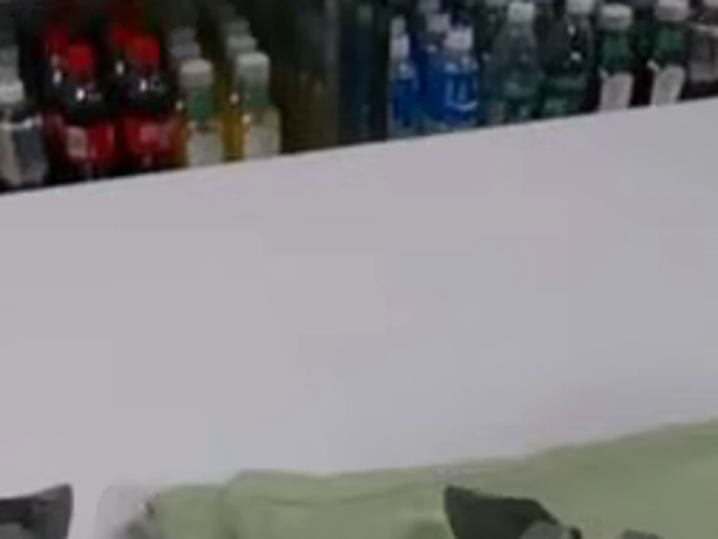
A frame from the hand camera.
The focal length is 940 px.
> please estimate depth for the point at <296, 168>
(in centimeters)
39.8 cm
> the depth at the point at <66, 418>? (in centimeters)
26.4 cm
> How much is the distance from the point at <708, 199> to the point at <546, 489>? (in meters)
0.179 m
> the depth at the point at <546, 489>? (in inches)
9.9 in
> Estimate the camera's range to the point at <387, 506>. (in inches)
9.6 in
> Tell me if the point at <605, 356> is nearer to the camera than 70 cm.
Yes
